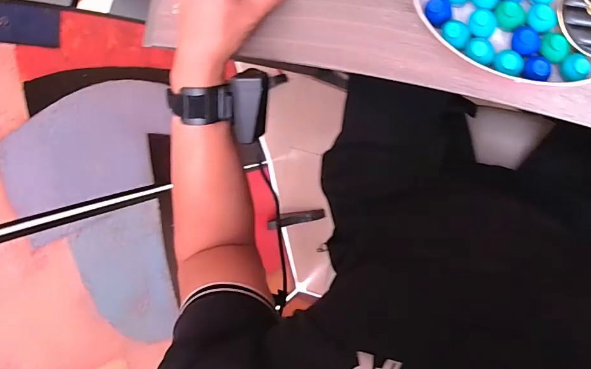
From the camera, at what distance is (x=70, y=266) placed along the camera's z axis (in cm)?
55.1

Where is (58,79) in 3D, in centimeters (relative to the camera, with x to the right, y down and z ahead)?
(-43.5, -17.7, 60.1)

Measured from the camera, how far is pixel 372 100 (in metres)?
0.54

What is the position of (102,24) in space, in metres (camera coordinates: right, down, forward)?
(-0.423, -0.325, 0.718)

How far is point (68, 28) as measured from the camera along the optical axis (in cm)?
63.9

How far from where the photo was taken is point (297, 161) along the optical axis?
1.15 meters

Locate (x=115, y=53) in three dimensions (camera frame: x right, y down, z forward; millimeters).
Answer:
(-377, -256, 716)

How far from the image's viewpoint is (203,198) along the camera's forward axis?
1.267 feet

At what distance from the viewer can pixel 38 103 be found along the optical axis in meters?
0.55

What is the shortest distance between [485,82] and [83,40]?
2.348 feet

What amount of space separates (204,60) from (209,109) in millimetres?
47

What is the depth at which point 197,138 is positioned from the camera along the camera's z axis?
377 millimetres

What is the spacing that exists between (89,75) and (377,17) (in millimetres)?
567

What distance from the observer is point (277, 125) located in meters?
1.16

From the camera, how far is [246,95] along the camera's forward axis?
1.175 feet
